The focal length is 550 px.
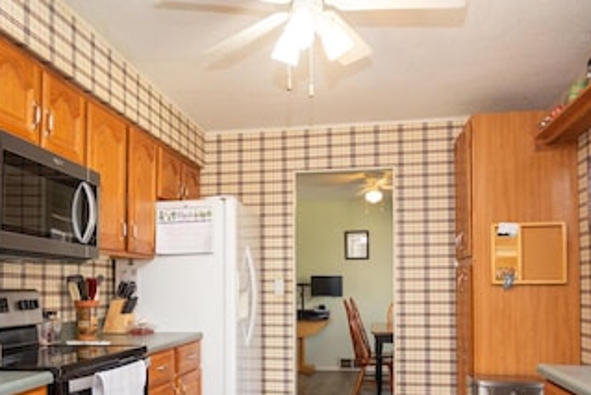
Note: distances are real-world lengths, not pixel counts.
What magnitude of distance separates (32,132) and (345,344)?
5.65 meters

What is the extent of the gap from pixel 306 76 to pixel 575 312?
6.86ft

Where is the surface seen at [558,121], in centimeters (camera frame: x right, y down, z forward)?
(136, -38, 307)

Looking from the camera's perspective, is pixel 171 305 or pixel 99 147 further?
pixel 171 305

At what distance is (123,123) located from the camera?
9.87 ft

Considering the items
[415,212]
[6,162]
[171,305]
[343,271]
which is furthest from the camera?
[343,271]

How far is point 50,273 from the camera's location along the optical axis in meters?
2.72

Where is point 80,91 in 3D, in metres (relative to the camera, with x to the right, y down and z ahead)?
(-1.01, -0.48, 2.60)

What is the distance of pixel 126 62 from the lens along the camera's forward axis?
10.1 ft

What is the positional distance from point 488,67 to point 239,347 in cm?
214

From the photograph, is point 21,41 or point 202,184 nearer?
point 21,41

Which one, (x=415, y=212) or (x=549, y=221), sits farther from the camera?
(x=415, y=212)

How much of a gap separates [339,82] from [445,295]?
1693 millimetres

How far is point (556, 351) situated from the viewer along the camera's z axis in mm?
3255

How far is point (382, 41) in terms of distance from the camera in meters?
2.89

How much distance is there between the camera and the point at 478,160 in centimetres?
351

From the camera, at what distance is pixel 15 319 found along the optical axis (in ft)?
7.38

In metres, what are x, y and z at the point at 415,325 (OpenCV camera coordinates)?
(0.86, 0.93, 3.95)

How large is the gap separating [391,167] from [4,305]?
285cm

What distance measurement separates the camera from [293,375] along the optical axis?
4.02 metres

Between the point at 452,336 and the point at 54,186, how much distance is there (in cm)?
289

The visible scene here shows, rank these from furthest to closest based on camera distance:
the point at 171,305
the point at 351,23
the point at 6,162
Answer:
the point at 171,305
the point at 351,23
the point at 6,162

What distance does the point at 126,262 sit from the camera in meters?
3.38
